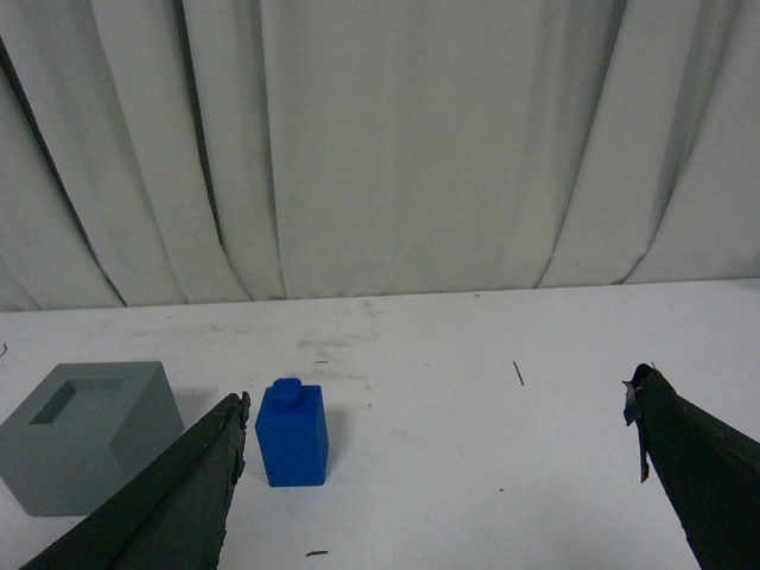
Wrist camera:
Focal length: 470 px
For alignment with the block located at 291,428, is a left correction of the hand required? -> yes
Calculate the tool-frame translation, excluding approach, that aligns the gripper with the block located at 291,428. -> left by 7.3 cm, then down by 19.0 cm
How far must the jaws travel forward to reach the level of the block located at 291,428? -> around 17.2 cm
